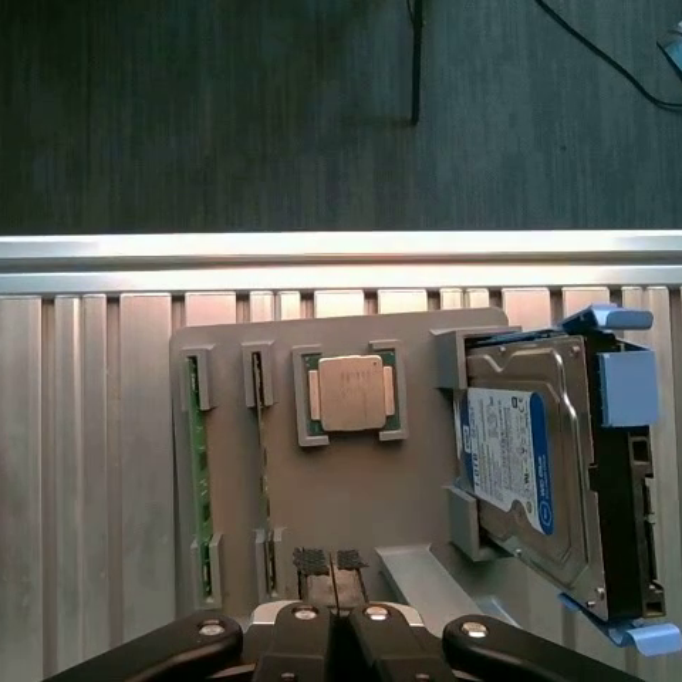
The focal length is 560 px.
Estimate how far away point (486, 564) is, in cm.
33.9
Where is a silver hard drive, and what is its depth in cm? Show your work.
Location: (532, 469)
Endpoints: (543, 337), (566, 593)
Span in the image = sqrt((566 - 543)**2 + (593 - 337)**2) = 257 px
Real span ~ 10.1 cm
Depth = focal length * real span / span in the image = 560 * 10.1 / 257 = 22.0 cm
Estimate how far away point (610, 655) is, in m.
0.35
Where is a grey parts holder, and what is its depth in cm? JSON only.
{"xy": [318, 499], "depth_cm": 33.6}
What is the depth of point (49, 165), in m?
1.19
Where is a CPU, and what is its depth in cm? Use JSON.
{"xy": [351, 392], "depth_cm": 32.7}
